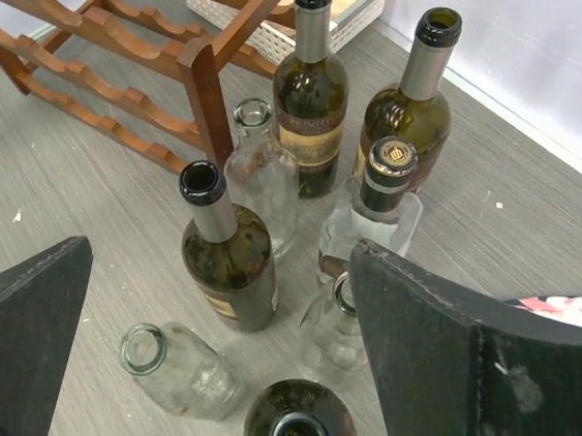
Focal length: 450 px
With pixel x increasing to the right, is the image centre's x minus the rack located at (192, 58)'s x-coordinate positive or negative? Return JSON.
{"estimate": "positive"}
In standard image coordinates, is the x value of the rack located at (192, 58) greater than half the image width? Return JSON.
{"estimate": "no"}
Treating the image as a 2D array with row 0 at the bottom, is the labelled bottle located at (377, 209) in a lower-numbered row than the wine bottle located at (311, 82)? Return JSON.
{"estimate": "yes"}
